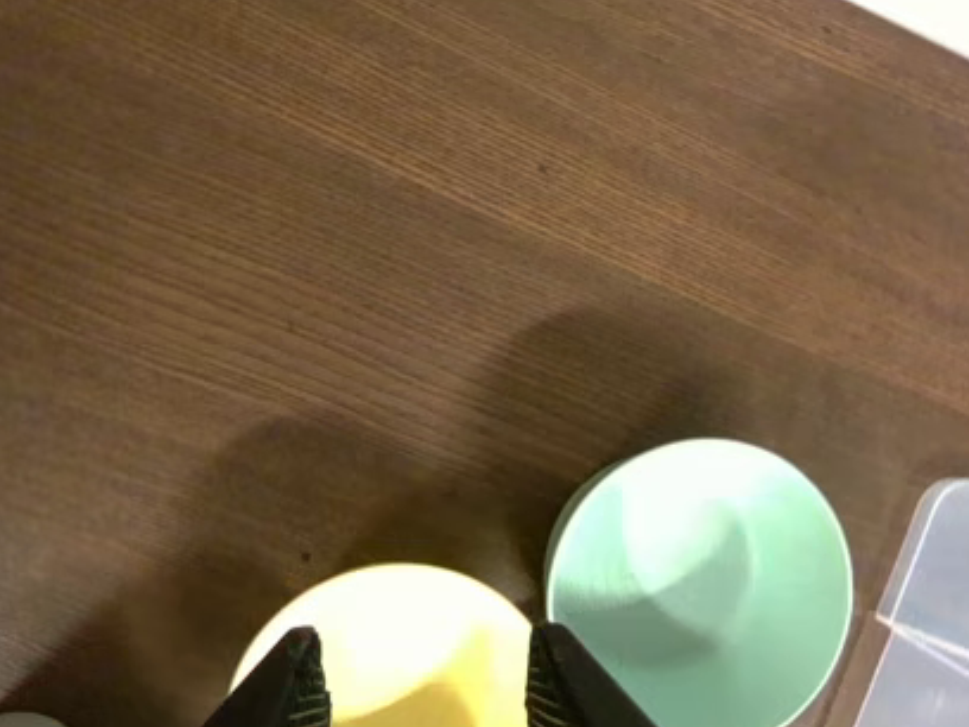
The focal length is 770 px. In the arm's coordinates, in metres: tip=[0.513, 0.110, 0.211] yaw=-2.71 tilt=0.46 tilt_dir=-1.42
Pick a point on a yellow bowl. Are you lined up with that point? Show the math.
Yellow bowl: at (423, 633)
Spot straight below the gripper: (358, 470)
Offset right in the image ≈ 0.027 m
Offset up in the image ≈ -0.066 m
Image right, in the arm's axes = (cos(yaw), sin(yaw)) = (cos(-2.71), sin(-2.71)) = (-0.908, -0.418)
Image up, in the arm's axes = (-sin(yaw), cos(yaw)) = (0.418, -0.908)
Move = offset right * image right + offset up * image up = 0.027 * (-0.908, -0.418) + (-0.066) * (0.418, -0.908) = (-0.052, 0.049) m
New position = tip + move = (0.513, 0.110) + (-0.052, 0.049) = (0.461, 0.159) m
Length of the move = sqrt((-0.052)^2 + 0.049^2) = 0.071 m
Lined up (within 0.02 m)? 0.071 >= 0.02, so no
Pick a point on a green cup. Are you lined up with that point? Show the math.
Green cup: at (699, 554)
Spot straight below the gripper: (358, 470)
Offset right in the image ≈ 0.147 m
Offset up in the image ≈ -0.038 m
Image right, in the arm's axes = (cos(yaw), sin(yaw)) = (cos(-2.71), sin(-2.71)) = (-0.908, -0.418)
Image up, in the arm's axes = (-sin(yaw), cos(yaw)) = (0.418, -0.908)
Move = offset right * image right + offset up * image up = 0.147 * (-0.908, -0.418) + (-0.038) * (0.418, -0.908) = (-0.149, -0.027) m
New position = tip + move = (0.513, 0.110) + (-0.149, -0.027) = (0.364, 0.083) m
Length of the move = sqrt((-0.149)^2 + (-0.027)^2) = 0.151 m
Lined up (within 0.02 m)? 0.151 >= 0.02, so no
